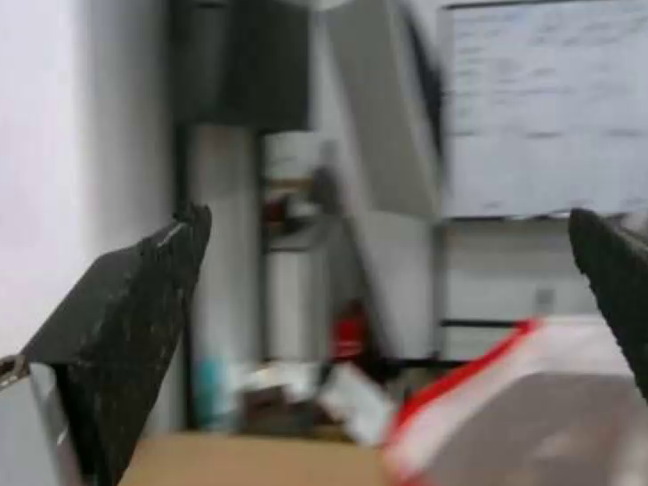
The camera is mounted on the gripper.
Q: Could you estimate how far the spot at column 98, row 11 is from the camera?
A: 2.6ft
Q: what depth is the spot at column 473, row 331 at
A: 9.7ft
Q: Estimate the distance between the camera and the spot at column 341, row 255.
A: 9.7ft
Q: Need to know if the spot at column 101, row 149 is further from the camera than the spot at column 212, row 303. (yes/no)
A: no
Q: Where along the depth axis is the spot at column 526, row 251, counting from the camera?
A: 9.3ft
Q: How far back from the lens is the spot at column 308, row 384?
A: 4.5ft
